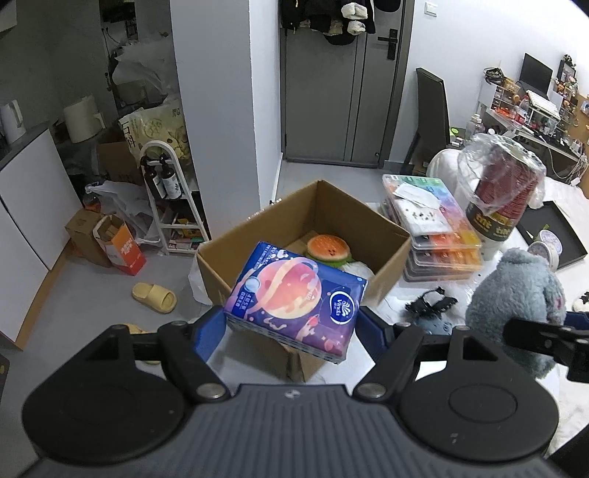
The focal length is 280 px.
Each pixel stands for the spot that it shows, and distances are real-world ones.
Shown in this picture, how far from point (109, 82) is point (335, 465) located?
2162 millimetres

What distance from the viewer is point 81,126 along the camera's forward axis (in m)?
1.140

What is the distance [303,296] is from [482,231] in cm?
39.1

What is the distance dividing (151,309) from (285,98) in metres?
1.472

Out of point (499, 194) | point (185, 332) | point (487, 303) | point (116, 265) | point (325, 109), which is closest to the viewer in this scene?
point (185, 332)

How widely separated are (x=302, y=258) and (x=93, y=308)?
136.7cm

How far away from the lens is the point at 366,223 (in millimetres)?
346

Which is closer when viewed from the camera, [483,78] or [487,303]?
[487,303]

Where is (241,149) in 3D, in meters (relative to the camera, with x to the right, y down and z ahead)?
(-0.176, -0.339, 0.907)

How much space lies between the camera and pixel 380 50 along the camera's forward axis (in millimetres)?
1286

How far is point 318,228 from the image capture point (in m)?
0.423

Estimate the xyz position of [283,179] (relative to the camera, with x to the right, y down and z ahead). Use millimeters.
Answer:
(-55, -442, 1780)

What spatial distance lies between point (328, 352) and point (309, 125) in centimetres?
183.5

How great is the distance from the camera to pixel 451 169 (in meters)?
1.125

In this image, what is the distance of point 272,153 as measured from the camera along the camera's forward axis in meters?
1.420

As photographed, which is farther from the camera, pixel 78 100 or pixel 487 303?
pixel 78 100

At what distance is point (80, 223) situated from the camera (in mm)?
1084

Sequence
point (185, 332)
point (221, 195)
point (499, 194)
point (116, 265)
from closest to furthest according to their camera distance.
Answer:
point (185, 332), point (499, 194), point (221, 195), point (116, 265)

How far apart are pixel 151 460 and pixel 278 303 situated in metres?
0.111

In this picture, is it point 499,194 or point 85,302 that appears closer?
point 499,194

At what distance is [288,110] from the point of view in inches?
65.96

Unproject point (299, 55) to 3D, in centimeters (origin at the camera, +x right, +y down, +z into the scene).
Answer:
(4.6, -116.1, 137.4)

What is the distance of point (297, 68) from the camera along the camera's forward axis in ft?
4.732
